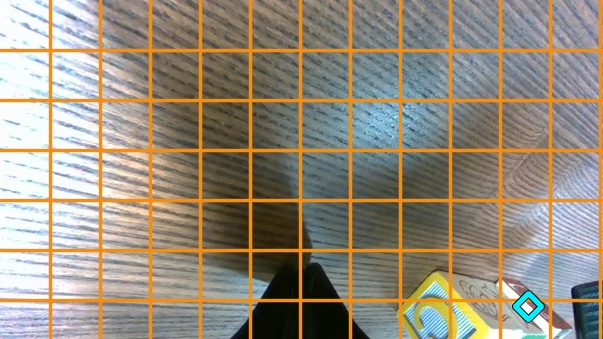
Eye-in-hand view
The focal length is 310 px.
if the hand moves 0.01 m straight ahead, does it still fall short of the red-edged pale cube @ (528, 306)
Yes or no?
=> yes
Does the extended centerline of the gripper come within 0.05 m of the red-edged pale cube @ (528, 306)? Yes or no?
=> no
